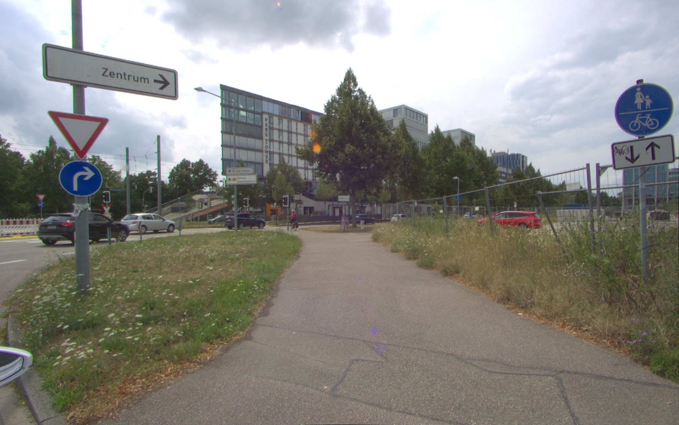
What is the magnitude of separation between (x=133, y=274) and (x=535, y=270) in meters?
7.82

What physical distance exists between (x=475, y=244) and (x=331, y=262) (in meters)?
4.73

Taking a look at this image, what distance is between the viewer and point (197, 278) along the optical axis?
23.8 feet

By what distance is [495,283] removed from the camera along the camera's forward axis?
577 centimetres

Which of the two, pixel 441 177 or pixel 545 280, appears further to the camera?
pixel 441 177

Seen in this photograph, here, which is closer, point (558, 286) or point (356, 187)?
point (558, 286)

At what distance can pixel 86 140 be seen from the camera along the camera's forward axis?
6.00m

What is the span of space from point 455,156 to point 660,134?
4387 cm

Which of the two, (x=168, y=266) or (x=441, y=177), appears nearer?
(x=168, y=266)

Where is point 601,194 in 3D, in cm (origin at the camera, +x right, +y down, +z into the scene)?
(360, -32, 478)

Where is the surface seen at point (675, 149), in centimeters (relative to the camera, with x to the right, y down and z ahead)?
(390, -78, 403)

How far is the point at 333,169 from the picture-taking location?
3337 cm

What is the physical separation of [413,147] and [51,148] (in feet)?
166

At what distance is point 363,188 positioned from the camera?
32.1 metres

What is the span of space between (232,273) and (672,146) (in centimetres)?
788

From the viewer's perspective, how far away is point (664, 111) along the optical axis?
13.6 ft

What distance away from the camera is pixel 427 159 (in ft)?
136

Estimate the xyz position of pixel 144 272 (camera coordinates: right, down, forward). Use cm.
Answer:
(-411, 108, 731)

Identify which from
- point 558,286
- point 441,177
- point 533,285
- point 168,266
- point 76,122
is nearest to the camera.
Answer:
point 558,286

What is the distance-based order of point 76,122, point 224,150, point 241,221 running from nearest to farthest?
point 76,122 → point 241,221 → point 224,150

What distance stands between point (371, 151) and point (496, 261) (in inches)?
979

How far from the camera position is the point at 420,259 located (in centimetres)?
1026

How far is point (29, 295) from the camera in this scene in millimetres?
5773
